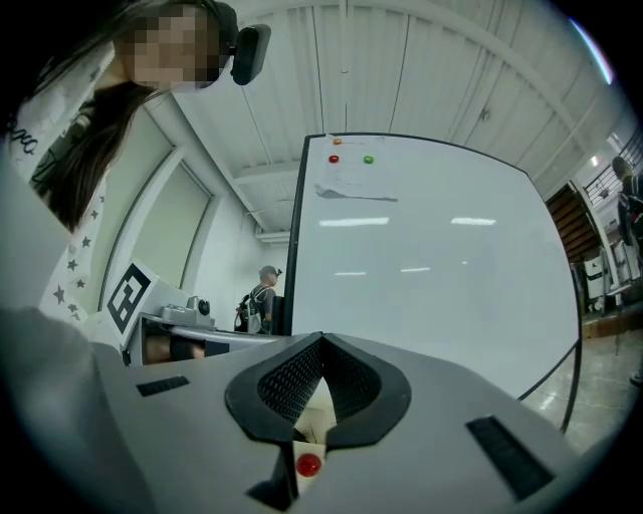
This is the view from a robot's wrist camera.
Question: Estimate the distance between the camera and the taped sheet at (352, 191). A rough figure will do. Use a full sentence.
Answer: Looking through the camera, the taped sheet at (352, 191) is about 33 centimetres away.

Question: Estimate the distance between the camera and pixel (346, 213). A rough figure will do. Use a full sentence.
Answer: Looking through the camera, pixel (346, 213) is about 31 centimetres away.

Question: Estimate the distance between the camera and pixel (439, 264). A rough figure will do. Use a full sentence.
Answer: Looking through the camera, pixel (439, 264) is about 24 centimetres away.

